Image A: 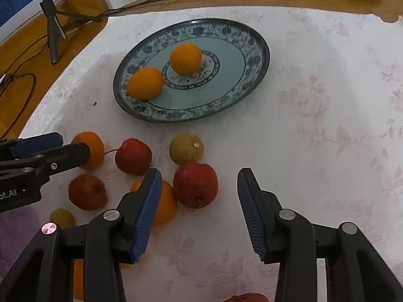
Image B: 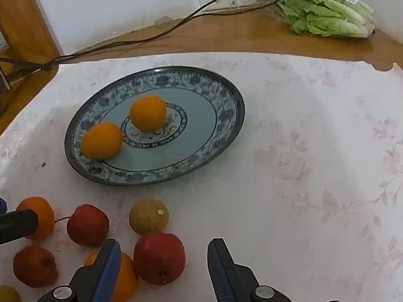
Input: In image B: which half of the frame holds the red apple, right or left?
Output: Left
